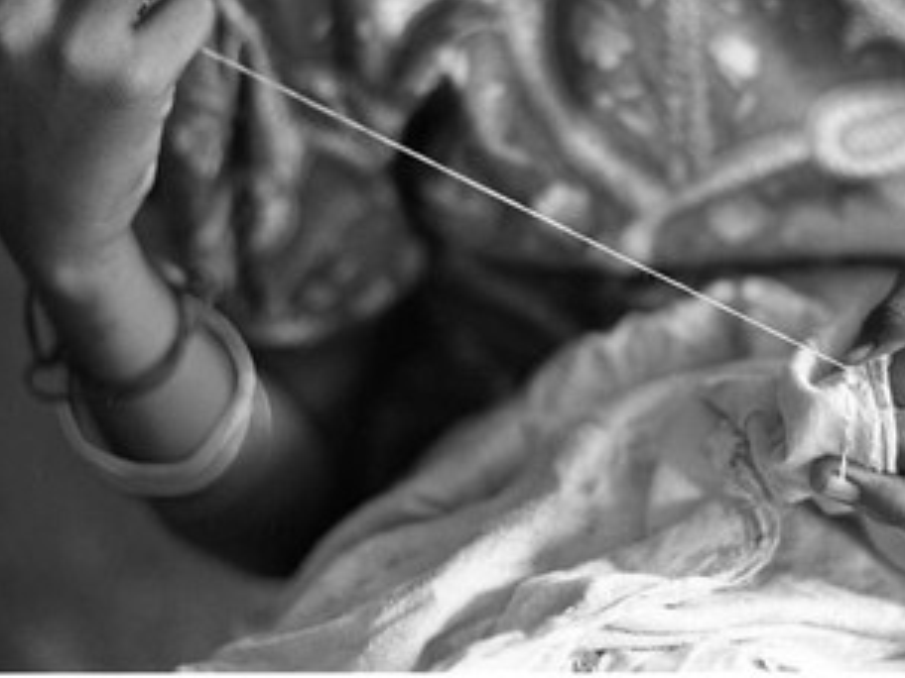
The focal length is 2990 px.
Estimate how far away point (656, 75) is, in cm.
96.7
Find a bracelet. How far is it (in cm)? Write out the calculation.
Pixel: (203, 453)
Edges: (105, 480), (260, 385)
Size in the image = √((260 − 105)² + (480 − 385)²) = 182 px
Physical size ≈ 5.8 cm
Depth = focal length × physical size ÷ size in the image = 2990 × 5.8 ÷ 182 = 95.3 cm
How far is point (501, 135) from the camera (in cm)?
97.0
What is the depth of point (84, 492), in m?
0.999
